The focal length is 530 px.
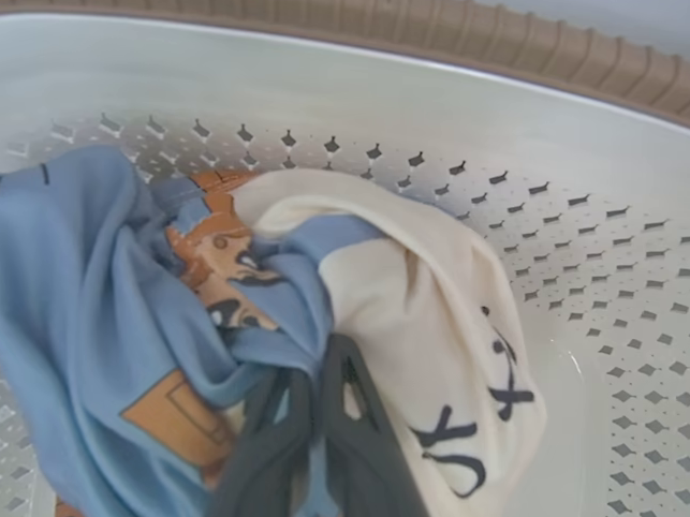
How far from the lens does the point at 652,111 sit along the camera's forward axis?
11.3 centimetres

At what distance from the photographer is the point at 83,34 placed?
10.7cm

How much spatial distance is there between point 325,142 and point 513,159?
2.01 inches

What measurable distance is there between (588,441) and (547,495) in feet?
0.098

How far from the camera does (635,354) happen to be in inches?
8.41

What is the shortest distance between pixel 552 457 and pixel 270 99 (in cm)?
19.8

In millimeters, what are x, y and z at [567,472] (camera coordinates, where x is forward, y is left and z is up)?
(232, -98, -95)

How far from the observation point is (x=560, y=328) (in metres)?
0.235

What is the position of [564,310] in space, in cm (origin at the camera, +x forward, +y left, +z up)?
(22.7, -9.4, -2.3)

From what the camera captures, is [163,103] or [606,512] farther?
[606,512]

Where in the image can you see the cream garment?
(441, 313)

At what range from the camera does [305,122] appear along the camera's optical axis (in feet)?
0.450

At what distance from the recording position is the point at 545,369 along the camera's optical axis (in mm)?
239

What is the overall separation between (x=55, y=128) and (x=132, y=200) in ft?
0.114

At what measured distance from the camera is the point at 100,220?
0.119 meters

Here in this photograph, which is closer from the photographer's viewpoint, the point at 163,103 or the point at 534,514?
the point at 163,103

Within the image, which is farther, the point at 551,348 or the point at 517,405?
the point at 551,348

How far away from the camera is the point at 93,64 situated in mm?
118
